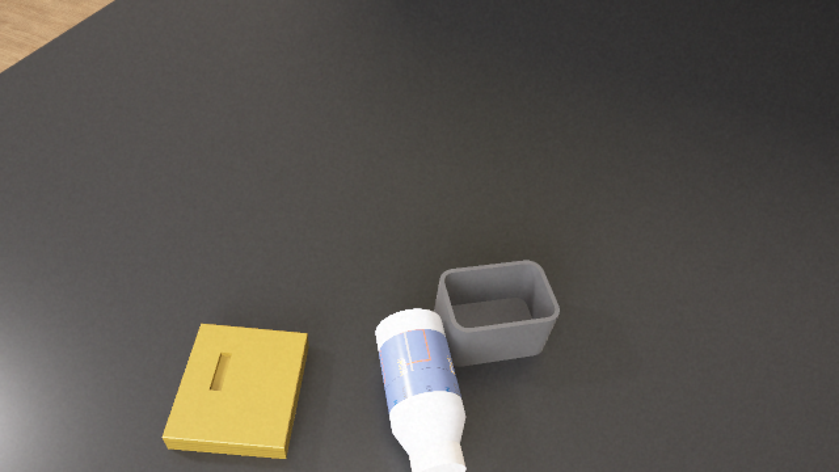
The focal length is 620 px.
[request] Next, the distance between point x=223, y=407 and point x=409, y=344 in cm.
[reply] about 11.7 centimeters
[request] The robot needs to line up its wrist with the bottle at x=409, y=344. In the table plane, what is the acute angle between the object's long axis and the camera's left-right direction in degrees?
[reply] about 79°
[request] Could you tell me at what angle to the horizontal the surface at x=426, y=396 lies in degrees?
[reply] about 6°
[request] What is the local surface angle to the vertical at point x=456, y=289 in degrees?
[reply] about 0°
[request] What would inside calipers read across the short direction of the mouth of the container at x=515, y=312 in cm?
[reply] about 4.4 centimeters
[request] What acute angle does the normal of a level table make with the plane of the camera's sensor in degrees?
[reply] about 49°
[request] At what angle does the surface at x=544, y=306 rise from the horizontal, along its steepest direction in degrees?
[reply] about 90°
